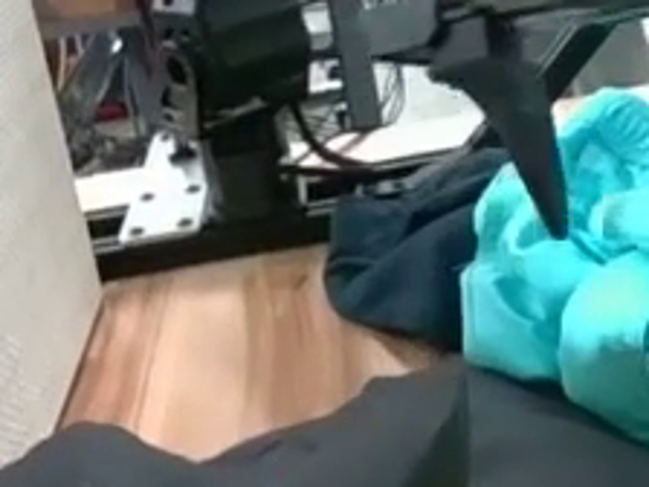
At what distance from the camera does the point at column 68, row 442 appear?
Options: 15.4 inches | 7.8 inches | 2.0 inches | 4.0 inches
15.4 inches
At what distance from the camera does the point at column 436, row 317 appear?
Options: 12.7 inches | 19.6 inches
19.6 inches
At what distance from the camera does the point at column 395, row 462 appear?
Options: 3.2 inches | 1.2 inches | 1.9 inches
3.2 inches
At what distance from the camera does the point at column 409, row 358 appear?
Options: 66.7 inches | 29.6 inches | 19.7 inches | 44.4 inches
19.7 inches
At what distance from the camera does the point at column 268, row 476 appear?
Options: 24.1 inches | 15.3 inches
15.3 inches
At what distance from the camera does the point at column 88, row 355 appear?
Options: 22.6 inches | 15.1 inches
22.6 inches
